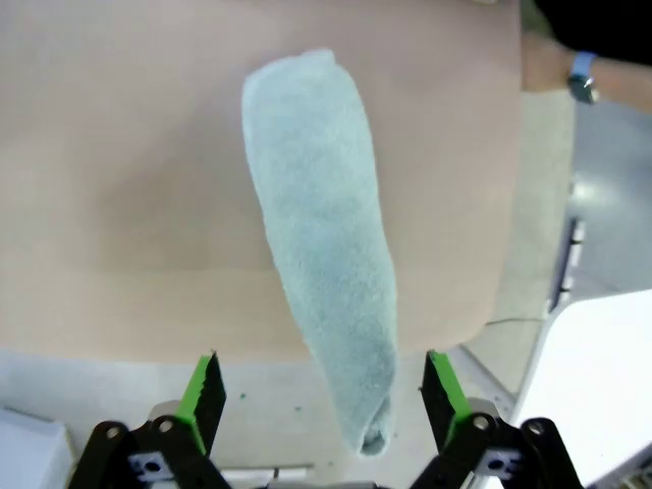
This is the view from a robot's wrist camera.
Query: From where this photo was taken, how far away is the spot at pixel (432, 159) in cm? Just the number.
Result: 31.6
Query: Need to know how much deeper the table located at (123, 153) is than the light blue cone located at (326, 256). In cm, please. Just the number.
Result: 9.2
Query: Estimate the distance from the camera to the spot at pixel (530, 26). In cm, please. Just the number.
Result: 30.5
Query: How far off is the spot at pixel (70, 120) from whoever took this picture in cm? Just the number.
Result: 24.7
